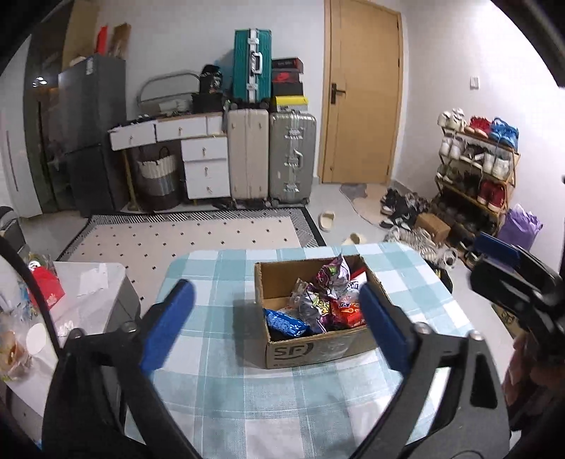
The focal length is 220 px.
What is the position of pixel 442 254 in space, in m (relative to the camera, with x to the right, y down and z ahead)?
(1.351, 0.251, 1.390)

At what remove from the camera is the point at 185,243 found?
5.288 feet

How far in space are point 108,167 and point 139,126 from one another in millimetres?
495

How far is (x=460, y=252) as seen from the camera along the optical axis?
1.423m

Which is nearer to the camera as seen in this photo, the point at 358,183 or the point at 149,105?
the point at 149,105

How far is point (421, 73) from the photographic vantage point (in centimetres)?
168.6

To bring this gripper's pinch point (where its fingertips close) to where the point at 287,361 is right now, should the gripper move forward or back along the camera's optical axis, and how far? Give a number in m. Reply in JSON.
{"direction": "forward", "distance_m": 0.188}

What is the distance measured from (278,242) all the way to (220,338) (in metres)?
1.290

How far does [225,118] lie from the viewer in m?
1.527

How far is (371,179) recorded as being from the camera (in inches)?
103.30

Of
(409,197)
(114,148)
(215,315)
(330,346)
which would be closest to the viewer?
(330,346)

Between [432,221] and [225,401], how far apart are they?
80.34 inches

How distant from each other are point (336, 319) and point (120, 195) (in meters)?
2.210

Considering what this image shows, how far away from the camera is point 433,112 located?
1.739 metres

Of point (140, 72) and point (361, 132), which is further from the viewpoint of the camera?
point (361, 132)

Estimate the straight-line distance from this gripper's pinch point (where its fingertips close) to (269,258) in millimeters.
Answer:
500

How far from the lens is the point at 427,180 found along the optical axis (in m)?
2.084

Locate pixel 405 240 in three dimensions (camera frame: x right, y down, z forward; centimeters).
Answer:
(109.6, 15.0, 161.7)

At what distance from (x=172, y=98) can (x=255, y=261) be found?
2026mm

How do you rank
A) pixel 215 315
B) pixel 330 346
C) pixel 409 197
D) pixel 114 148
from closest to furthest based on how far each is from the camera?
pixel 330 346
pixel 215 315
pixel 114 148
pixel 409 197

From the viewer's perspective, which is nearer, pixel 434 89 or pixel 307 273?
pixel 307 273

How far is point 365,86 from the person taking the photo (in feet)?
6.389

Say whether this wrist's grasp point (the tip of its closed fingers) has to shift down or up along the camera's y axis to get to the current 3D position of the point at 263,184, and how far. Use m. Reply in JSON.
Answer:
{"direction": "up", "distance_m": 0.356}

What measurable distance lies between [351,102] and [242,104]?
1276mm

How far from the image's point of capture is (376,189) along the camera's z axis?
2.709 metres

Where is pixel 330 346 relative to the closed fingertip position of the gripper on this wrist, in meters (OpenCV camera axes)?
(0.087, 0.165, 0.174)

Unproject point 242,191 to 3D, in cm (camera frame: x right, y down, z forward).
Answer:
(-29.2, -26.8, 177.5)
